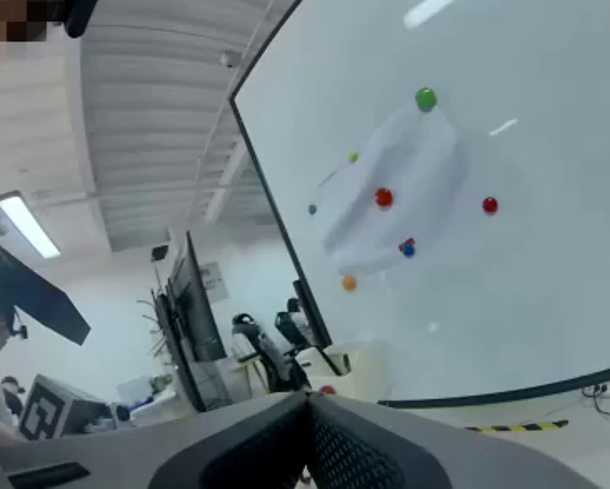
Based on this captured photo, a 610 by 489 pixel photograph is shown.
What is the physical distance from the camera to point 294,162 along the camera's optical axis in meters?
0.60

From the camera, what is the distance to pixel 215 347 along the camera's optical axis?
4.102ft

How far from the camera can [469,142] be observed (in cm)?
33.1

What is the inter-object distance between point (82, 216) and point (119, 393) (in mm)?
2034

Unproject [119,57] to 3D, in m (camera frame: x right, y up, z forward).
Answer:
(-1.277, 1.309, 1.288)

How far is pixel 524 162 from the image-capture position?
281mm

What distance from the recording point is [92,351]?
2317mm

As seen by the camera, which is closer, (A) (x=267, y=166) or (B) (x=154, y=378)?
(A) (x=267, y=166)

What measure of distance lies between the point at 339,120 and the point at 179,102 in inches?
81.37

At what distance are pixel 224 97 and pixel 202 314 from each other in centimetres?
192.7

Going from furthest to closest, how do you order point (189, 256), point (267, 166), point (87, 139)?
point (87, 139)
point (189, 256)
point (267, 166)

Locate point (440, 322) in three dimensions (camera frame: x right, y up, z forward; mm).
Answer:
(236, -134, 391)

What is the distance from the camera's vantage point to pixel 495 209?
0.32 metres

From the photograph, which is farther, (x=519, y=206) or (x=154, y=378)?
(x=154, y=378)

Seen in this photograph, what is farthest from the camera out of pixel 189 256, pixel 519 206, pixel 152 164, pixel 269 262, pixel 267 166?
pixel 269 262

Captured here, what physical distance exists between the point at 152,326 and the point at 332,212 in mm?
3267

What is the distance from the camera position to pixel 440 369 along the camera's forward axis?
0.39 m

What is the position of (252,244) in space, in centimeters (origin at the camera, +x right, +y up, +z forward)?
(-82.4, 0.4, 389.2)

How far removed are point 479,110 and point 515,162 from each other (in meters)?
0.10

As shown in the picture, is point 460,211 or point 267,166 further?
point 267,166

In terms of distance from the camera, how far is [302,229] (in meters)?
0.60

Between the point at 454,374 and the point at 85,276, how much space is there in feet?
12.78

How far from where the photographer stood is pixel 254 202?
12.772ft
